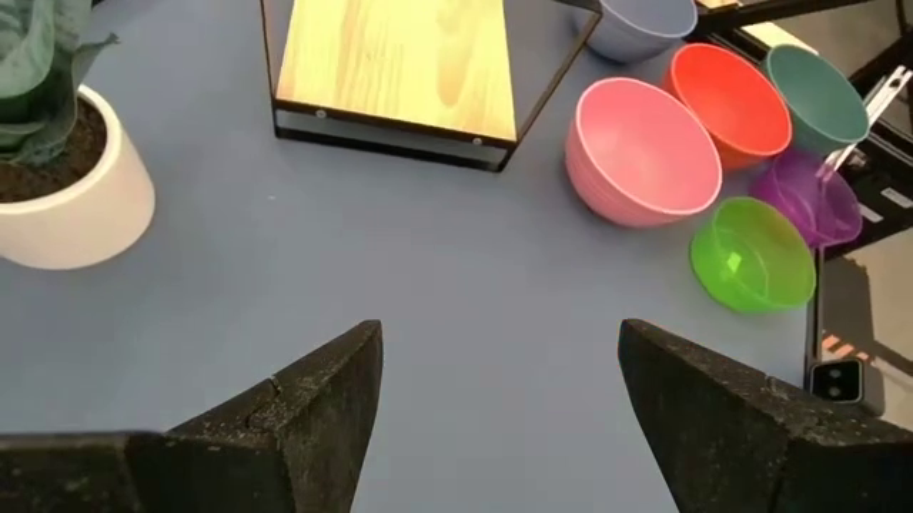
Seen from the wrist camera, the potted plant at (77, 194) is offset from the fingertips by 21.5 cm to the left.
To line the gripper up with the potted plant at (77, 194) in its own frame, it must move 0.6 cm up.
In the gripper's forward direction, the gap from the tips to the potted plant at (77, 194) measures 14.4 cm.
